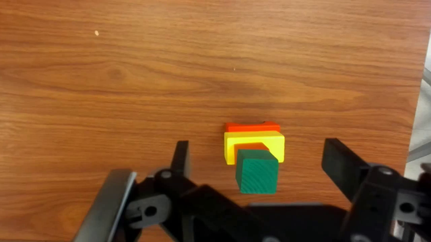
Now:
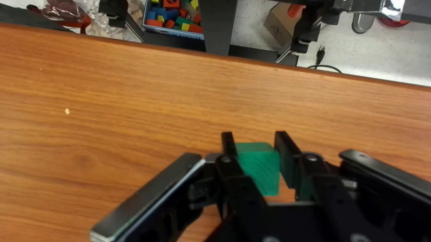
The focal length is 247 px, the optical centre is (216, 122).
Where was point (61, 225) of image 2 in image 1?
[105, 128]
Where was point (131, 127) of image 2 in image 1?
[153, 42]
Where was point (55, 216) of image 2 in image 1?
[99, 121]
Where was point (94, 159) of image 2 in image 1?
[125, 72]
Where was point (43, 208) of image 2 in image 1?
[88, 115]
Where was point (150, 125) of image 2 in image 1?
[168, 39]
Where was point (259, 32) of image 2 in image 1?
out of view
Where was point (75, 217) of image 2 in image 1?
[115, 120]
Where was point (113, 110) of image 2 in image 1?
[136, 28]
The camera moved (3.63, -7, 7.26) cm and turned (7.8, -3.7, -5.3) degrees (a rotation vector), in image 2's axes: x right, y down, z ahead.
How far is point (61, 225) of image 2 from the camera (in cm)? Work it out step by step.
Same point in image 1: (105, 128)
Lens distortion: small
Corrected for the turn = (105, 128) rotated by (-7.8, 3.7, 5.3) degrees = (121, 152)
Shift in y = 152 - 225 = -73 px
Pixels from centre = 152 - 122 = 30 px
Depth = (focal length × move down - pixels from centre × move ahead) / shift = (247 × (-7) - 30 × 7.26) / (-73) = (-1729 - 217.8) / (-73) = -1946.8 / (-73) = 26.7 cm
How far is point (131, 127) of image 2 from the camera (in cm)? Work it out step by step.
Same point in image 1: (153, 42)
Lens distortion: small
Corrected for the turn = (153, 42) rotated by (-7.8, 3.7, 5.3) degrees = (177, 74)
Shift in y = 74 - 127 = -53 px
Pixels from centre = 74 - 122 = -48 px
Depth = (focal length × move down - pixels from centre × move ahead) / shift = (247 × (-7) - (-48) × 7.26) / (-53) = (-1729 - (-348.48)) / (-53) = -1380.52 / (-53) = 26.0 cm
